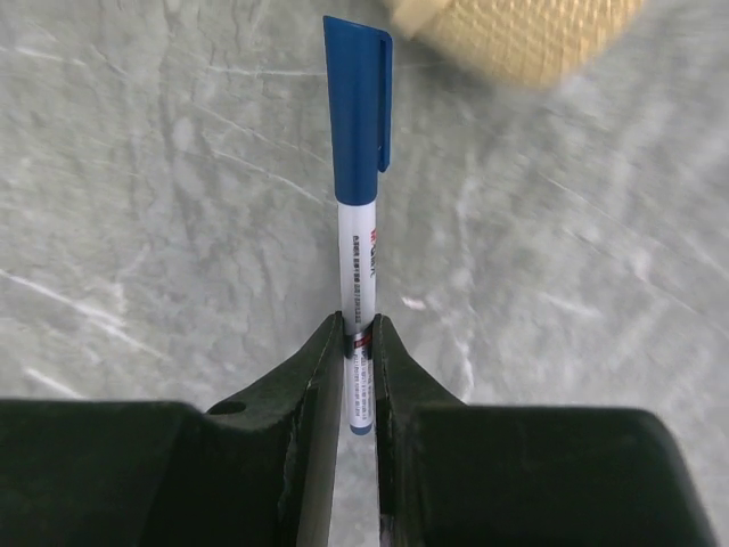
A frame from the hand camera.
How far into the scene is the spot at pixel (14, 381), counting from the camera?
18.1 centimeters
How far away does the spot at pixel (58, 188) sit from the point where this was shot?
13.5 centimeters
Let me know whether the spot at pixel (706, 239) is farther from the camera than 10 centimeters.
yep
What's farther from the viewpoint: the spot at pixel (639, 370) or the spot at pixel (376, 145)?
the spot at pixel (639, 370)
